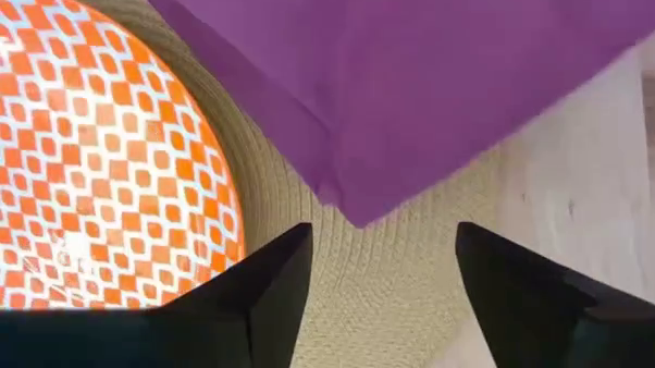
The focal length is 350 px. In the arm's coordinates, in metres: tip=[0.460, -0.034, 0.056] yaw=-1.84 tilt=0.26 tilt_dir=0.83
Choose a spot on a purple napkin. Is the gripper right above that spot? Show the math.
Purple napkin: pixel (387, 70)
Going straight down, the gripper lands at: (398, 189)
Error right in the image ≈ -0.006 m
Error up in the image ≈ 0.051 m
Image right, in the arm's axes = (cos(yaw), sin(yaw)) = (cos(-1.84), sin(-1.84)) = (-0.266, -0.964)
Image up, in the arm's axes = (-sin(yaw), cos(yaw)) = (0.964, -0.266)
Move = error right × image right + error up × image up = -0.006 × (-0.266, -0.964) + 0.051 × (0.964, -0.266) = (0.051, -0.008) m
Goal = tip + move = (0.460, -0.034) + (0.051, -0.008) = (0.511, -0.042) m
Distance to move = √(0.051² + (-0.008)²) = 0.052 m
Lined up (within 0.02 m)? 0.052 ≥ 0.02, so no
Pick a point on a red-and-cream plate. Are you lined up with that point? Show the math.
Red-and-cream plate: pixel (122, 232)
Going straight down, the gripper lands at: (398, 189)
Error right in the image ≈ -0.149 m
Error up in the image ≈ -0.034 m
Image right, in the arm's axes = (cos(yaw), sin(yaw)) = (cos(-1.84), sin(-1.84)) = (-0.266, -0.964)
Image up, in the arm's axes = (-sin(yaw), cos(yaw)) = (0.964, -0.266)
Move = error right × image right + error up × image up = -0.149 × (-0.266, -0.964) + (-0.034) × (0.964, -0.266) = (0.007, 0.153) m
Goal = tip + move = (0.460, -0.034) + (0.007, 0.153) = (0.467, 0.119) m
Distance to move = √(0.007² + 0.153²) = 0.153 m
Lined up (within 0.02 m)? 0.153 ≥ 0.02, so no
